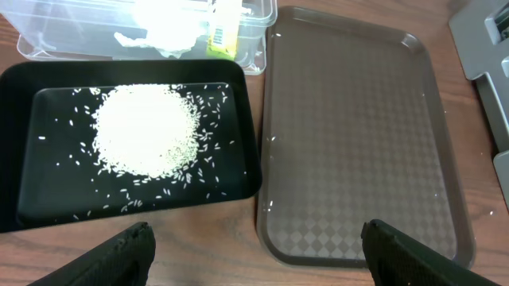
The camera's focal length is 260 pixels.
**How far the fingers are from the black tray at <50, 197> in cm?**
29.0 centimetres away.

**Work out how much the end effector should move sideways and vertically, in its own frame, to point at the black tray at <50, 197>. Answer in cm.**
Move 22.4 centimetres left and 10.3 centimetres down.

